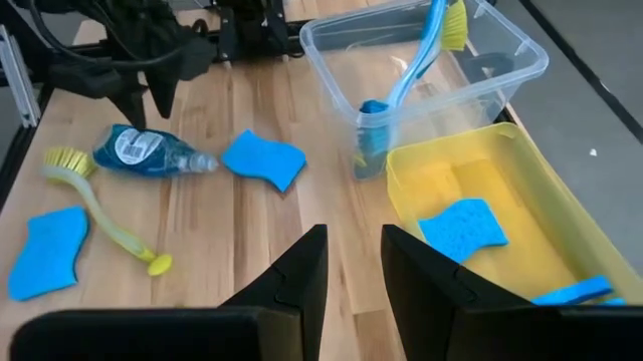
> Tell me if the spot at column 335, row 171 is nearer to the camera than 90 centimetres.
yes
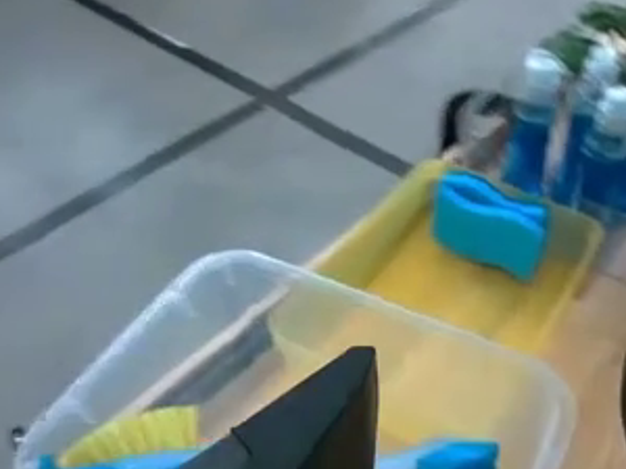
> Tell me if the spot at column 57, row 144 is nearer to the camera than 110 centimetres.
no
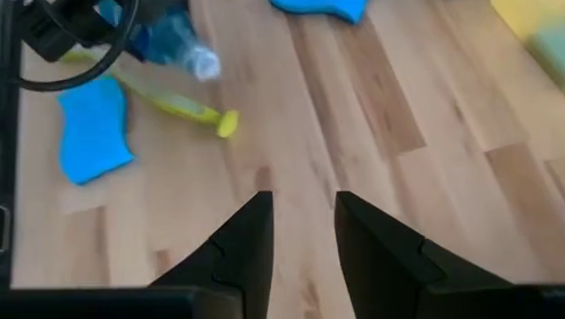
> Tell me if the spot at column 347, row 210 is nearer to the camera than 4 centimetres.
no
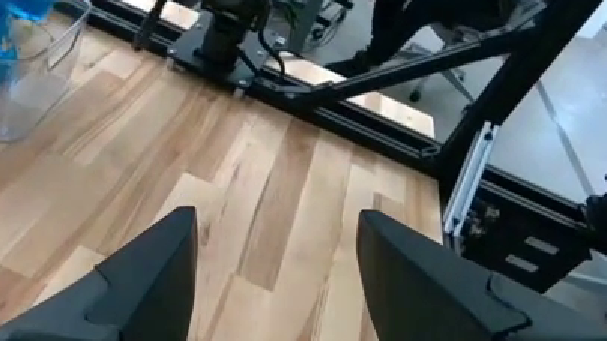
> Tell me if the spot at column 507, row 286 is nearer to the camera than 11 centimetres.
yes
